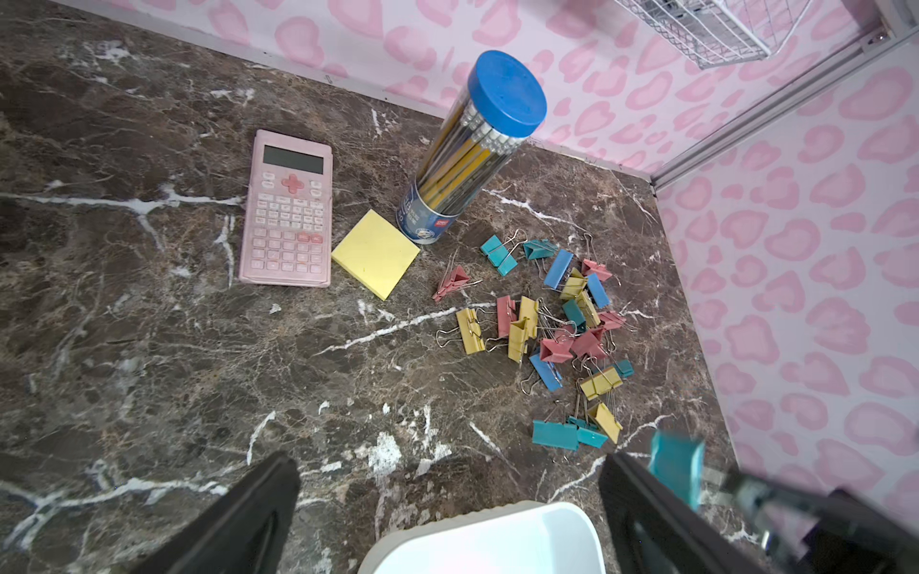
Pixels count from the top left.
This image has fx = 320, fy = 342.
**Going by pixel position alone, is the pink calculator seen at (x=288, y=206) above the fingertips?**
Yes.

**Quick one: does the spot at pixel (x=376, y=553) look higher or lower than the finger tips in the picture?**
The spot at pixel (x=376, y=553) is lower in the picture.

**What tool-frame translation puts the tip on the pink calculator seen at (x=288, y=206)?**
Head 16.7 centimeters to the left, 0.6 centimeters up and 27.4 centimeters forward.

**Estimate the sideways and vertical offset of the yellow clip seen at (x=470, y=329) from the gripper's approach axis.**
In the tool frame, pointing the fingers straight at the yellow clip seen at (x=470, y=329) calls for a shift of 2.5 centimeters to the right and 12.3 centimeters down.

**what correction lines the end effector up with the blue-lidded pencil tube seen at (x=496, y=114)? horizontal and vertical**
Roughly 3.5 centimeters to the right and 8.7 centimeters up.

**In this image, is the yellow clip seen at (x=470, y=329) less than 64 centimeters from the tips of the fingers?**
yes

